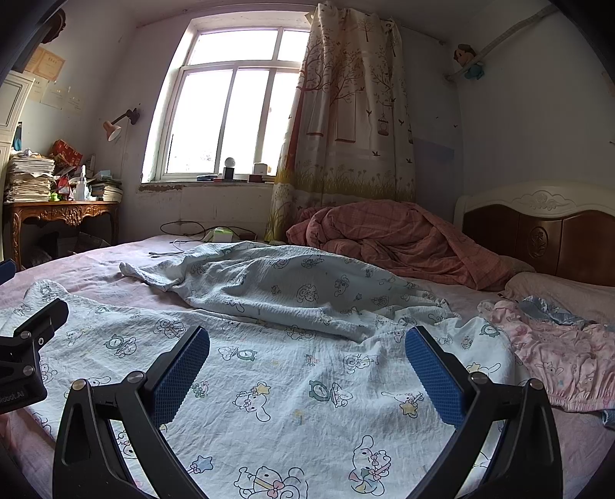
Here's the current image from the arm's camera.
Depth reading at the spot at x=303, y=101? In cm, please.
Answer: about 111.6 cm
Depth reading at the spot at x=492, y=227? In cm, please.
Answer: about 107.2 cm
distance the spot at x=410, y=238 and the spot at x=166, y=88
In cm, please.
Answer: about 190.3 cm
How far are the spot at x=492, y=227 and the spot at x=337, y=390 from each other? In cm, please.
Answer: about 139.7 cm
